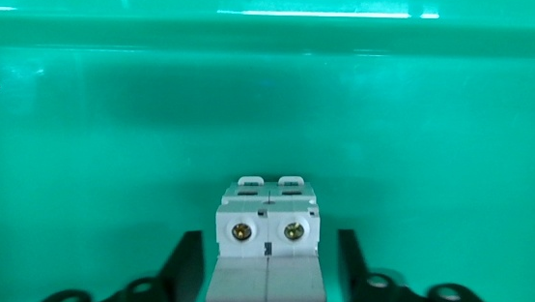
How far is the green tray at (292,13) laterally from where the fingertips are?
Answer:
10 mm to the right
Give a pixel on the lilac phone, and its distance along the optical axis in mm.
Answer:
I can't tell, because I don't see any lilac phone.
